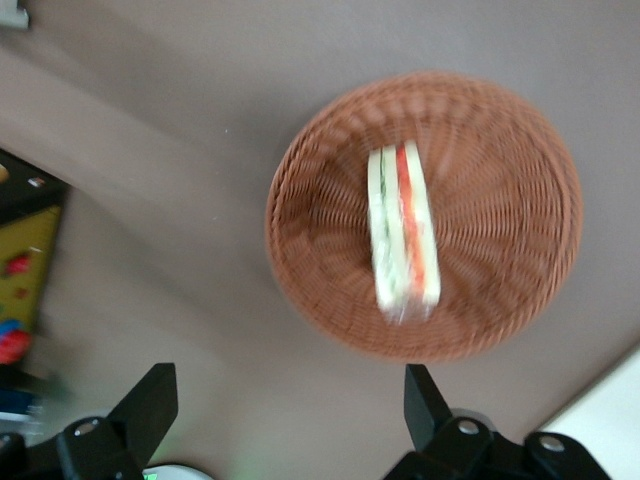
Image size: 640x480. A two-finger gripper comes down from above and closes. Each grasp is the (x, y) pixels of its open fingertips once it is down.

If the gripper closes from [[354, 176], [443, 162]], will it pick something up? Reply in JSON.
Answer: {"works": false, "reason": "slips"}

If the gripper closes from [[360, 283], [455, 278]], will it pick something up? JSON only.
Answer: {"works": true}

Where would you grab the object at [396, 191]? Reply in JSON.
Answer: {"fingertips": [[363, 277], [449, 251]]}

